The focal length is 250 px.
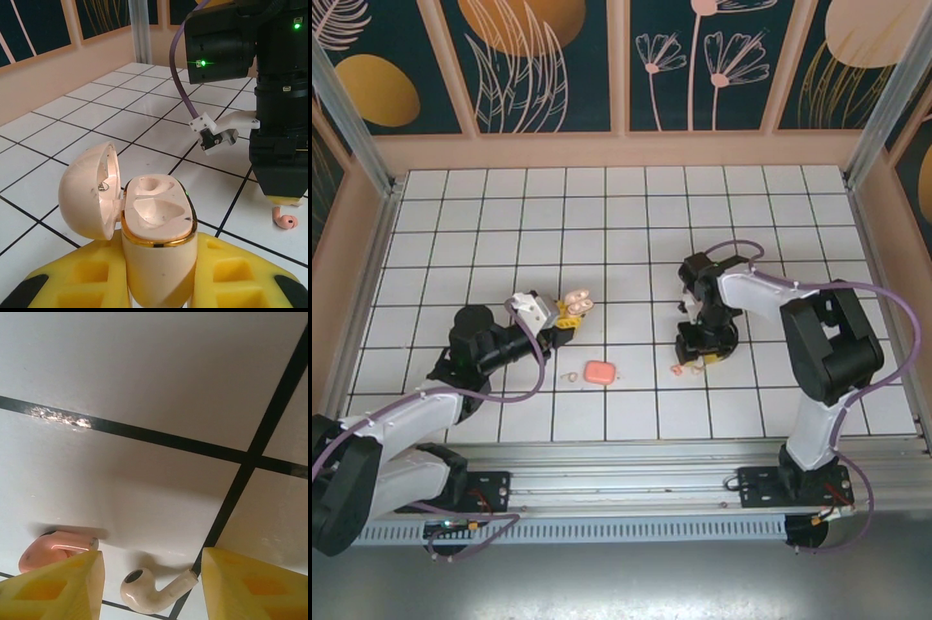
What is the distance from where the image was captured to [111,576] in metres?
0.113

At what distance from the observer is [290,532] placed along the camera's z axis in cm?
8.2

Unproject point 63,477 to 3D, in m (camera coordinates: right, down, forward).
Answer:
(-0.030, 0.004, 0.083)

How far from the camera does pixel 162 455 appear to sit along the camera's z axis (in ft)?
0.238

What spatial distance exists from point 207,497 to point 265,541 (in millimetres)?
27

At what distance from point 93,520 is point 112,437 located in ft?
0.121

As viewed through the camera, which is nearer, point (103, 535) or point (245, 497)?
point (245, 497)

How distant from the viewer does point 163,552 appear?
0.320ft

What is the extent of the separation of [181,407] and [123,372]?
0.054 ft

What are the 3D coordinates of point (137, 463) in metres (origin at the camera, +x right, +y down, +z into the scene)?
(-0.005, -0.001, 0.076)

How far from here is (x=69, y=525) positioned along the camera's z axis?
9.7 cm

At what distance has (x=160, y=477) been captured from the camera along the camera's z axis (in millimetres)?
77

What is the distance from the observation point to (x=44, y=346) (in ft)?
0.197

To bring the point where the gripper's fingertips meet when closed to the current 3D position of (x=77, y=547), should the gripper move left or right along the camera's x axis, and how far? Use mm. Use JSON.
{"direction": "left", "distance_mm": 28}

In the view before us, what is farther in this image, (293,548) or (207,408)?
(293,548)

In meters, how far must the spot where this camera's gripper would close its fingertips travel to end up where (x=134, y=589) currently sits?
0.014

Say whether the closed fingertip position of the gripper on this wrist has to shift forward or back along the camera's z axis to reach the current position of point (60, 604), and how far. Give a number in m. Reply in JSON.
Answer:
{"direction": "back", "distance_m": 0.036}

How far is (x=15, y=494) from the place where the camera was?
0.302ft

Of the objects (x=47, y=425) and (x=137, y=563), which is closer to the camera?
(x=47, y=425)

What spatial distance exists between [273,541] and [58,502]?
76 millimetres

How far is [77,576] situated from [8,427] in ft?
0.159

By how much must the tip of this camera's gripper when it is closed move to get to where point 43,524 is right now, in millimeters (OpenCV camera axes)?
(-43, -12, 7)

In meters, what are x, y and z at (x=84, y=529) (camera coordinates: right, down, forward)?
(-0.027, 0.024, 0.097)

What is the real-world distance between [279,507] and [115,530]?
0.056 meters

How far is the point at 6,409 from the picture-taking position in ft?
0.235
